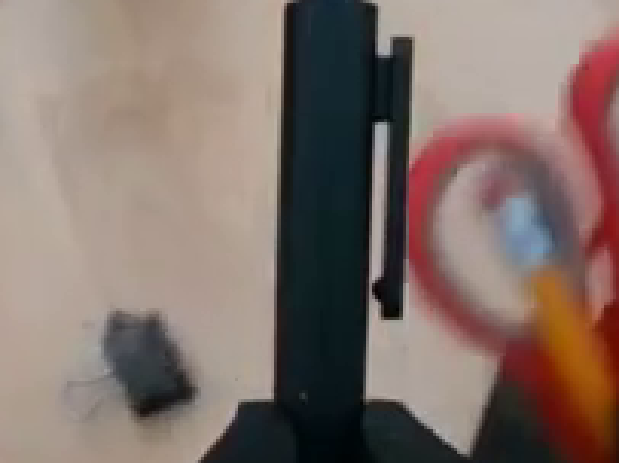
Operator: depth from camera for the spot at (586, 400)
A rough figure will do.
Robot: around 20 centimeters
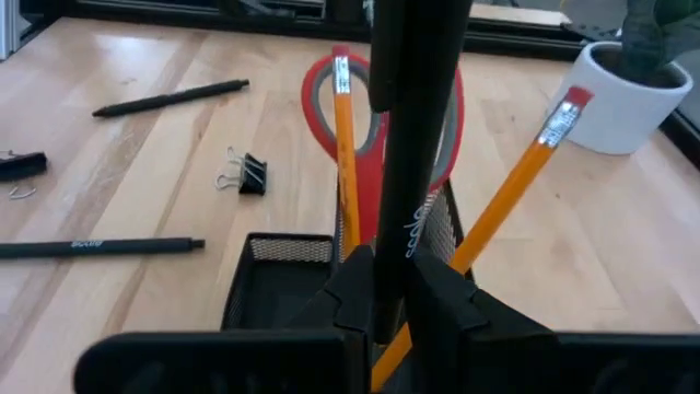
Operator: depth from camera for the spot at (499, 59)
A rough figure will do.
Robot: around 48 centimeters
